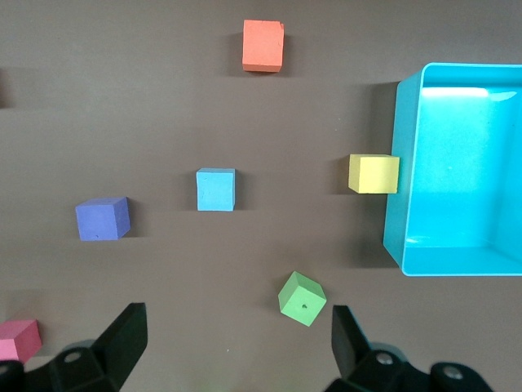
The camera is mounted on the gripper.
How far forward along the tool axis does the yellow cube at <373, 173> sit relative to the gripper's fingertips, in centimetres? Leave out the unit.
35.2

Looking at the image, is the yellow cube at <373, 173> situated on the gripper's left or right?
right

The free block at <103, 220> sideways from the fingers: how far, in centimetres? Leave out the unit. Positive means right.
-24.6

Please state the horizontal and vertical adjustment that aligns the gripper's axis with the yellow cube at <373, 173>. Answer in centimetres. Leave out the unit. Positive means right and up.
(19.3, 5.8)

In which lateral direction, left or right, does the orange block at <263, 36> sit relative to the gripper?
right

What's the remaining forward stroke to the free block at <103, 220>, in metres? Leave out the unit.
0.353

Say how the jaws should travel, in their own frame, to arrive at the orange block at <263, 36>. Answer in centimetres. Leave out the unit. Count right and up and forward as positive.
(1.5, 26.0, 33.0)

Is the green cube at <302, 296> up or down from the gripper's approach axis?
down

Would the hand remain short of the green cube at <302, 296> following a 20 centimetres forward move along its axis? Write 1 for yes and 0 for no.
1

